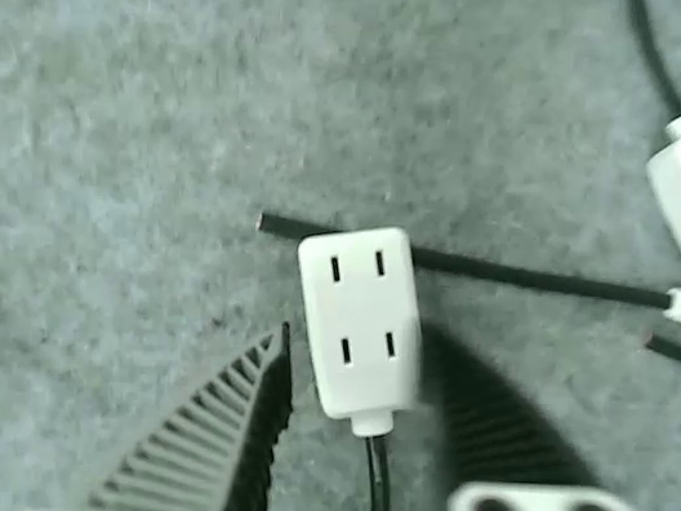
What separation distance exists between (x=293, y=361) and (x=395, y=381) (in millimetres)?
34

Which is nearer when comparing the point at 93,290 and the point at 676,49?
the point at 93,290

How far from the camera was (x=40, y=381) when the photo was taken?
6.42 inches

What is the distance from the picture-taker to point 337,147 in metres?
0.179

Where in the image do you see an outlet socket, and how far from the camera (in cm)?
(359,309), 15.5 cm

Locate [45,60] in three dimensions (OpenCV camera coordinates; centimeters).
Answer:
(-8.6, -5.7, 17.2)

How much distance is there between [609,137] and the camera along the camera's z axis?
19.2 centimetres

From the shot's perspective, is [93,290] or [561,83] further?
[561,83]

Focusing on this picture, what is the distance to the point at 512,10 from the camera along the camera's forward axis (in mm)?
192

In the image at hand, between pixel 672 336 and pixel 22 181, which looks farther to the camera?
pixel 672 336

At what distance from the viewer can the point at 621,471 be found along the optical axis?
18.1cm

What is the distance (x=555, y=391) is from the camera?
0.181 m

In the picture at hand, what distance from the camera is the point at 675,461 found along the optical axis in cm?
18.3

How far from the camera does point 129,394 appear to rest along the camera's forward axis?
0.165 metres

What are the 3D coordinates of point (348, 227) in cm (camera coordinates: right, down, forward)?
(0.3, -0.8, 17.7)

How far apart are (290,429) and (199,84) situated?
106 mm

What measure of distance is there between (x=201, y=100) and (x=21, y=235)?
2.52 inches

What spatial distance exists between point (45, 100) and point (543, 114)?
0.504 feet
